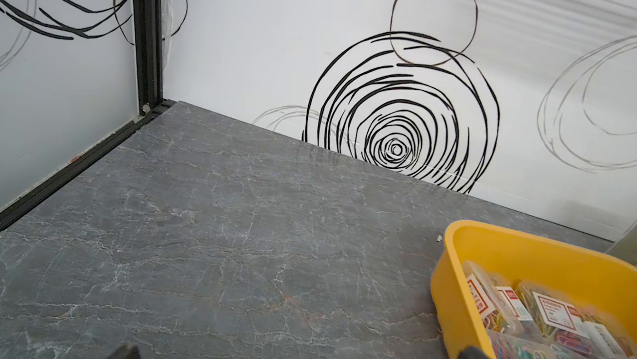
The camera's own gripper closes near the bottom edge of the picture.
Query: What about the shallow yellow plastic tray at 598,280, within 78 cm of the jaw tips?
Result: yes
